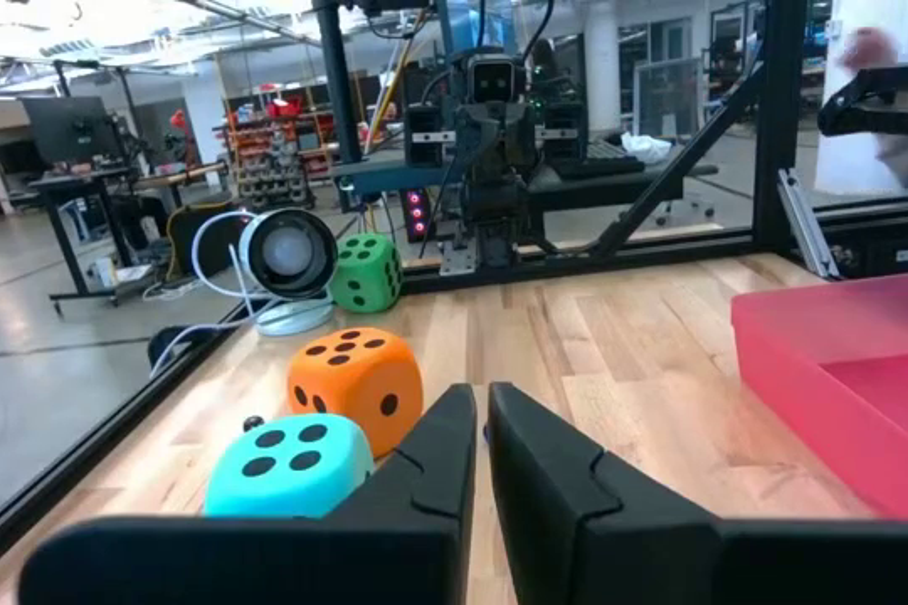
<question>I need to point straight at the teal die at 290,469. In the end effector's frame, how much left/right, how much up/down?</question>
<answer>Left by 8.4 centimeters and down by 11.9 centimeters</answer>
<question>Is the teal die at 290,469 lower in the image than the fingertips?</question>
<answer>Yes</answer>
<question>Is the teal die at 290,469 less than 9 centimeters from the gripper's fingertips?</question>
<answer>No</answer>
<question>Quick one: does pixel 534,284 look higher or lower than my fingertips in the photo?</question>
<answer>Higher</answer>
